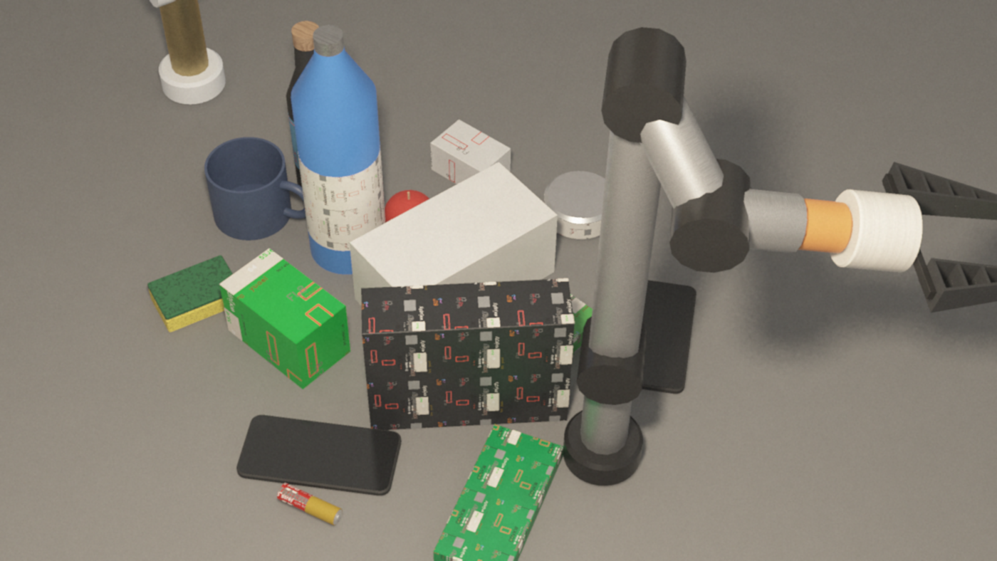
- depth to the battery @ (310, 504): 146 cm
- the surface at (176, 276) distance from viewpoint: 164 cm
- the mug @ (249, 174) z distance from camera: 176 cm
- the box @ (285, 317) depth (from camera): 154 cm
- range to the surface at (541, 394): 151 cm
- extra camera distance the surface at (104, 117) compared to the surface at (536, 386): 35 cm
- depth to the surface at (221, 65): 187 cm
